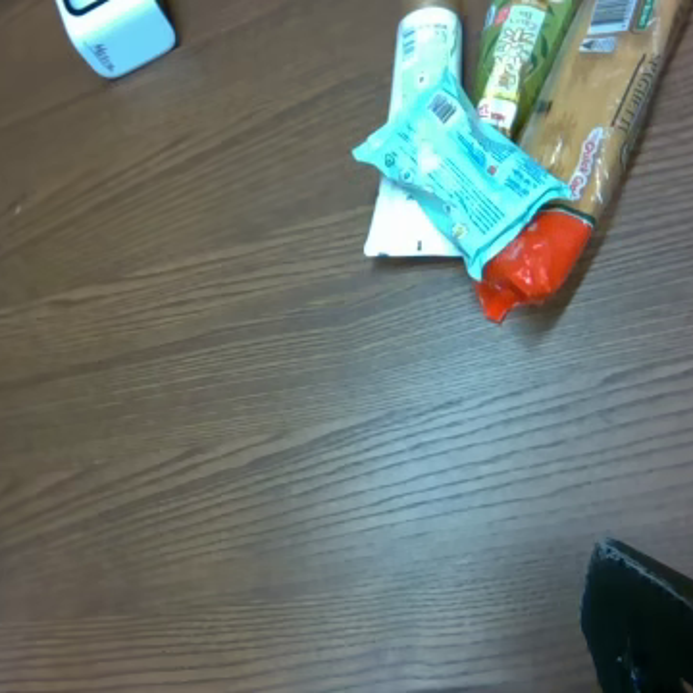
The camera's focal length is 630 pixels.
shift to point the gripper at the black barcode at pixel (443,106) - 107 mm to the right; 43 mm up
the green packet at pixel (534,37) L/R of the jaws - right
gripper tip distance to the teal packet at pixel (482,185) - 359 mm
